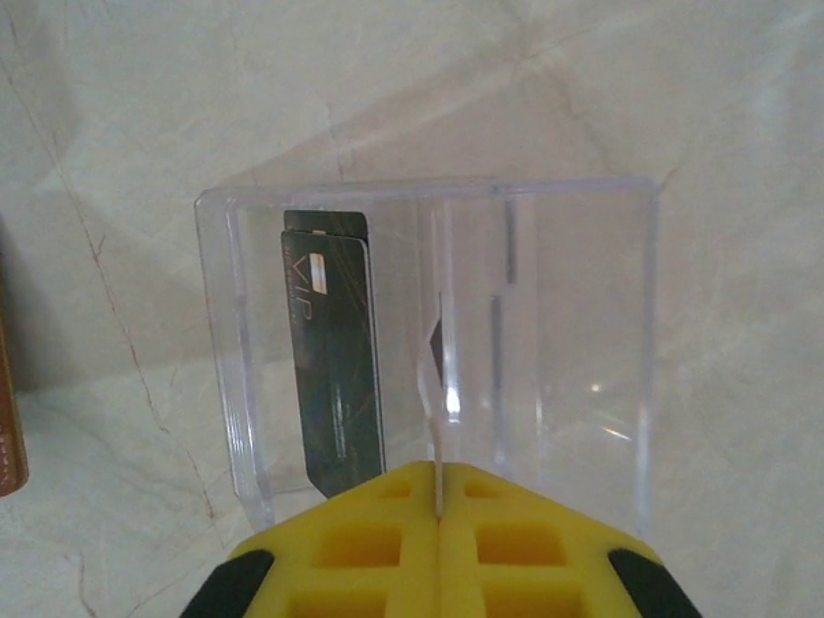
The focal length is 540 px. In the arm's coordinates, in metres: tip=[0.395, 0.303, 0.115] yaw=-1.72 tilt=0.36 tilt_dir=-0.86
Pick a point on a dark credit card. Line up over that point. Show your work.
Dark credit card: at (334, 347)
Where the gripper would land: (390, 389)
Gap right in the picture ≈ -0.014 m
Gap up in the picture ≈ 0.009 m
Picture right, in the arm's axes = (cos(yaw), sin(yaw)) = (cos(-1.72), sin(-1.72)) = (-0.149, -0.989)
Picture up, in the arm's axes = (-sin(yaw), cos(yaw)) = (0.989, -0.149)
Move = gap right × picture right + gap up × picture up = -0.014 × (-0.149, -0.989) + 0.009 × (0.989, -0.149) = (0.011, 0.013) m
Target = tip + move = (0.395, 0.303) + (0.011, 0.013) = (0.406, 0.316) m
Length of the move = √(0.011² + 0.013²) = 0.017 m
Lined up before moving (within 0.02 m)? 0.017 < 0.02, so yes
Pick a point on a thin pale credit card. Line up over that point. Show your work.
Thin pale credit card: at (438, 479)
Where the gripper would land: (390, 389)
Gap right in the picture ≈ -0.002 m
Gap up in the picture ≈ 0.009 m, ignoring height (the point only appears below the landing spot because of the viewpoint)
Picture right, in the arm's axes = (cos(yaw), sin(yaw)) = (cos(-1.72), sin(-1.72)) = (-0.149, -0.989)
Picture up, in the arm's axes = (-sin(yaw), cos(yaw)) = (0.989, -0.149)
Move = gap right × picture right + gap up × picture up = -0.002 × (-0.149, -0.989) + 0.009 × (0.989, -0.149) = (0.009, 0.001) m
Target = tip + move = (0.395, 0.303) + (0.009, 0.001) = (0.404, 0.304) m
Length of the move = √(0.009² + 0.001²) = 0.009 m
Lined up before moving (within 0.02 m)? 0.009 < 0.02, so yes
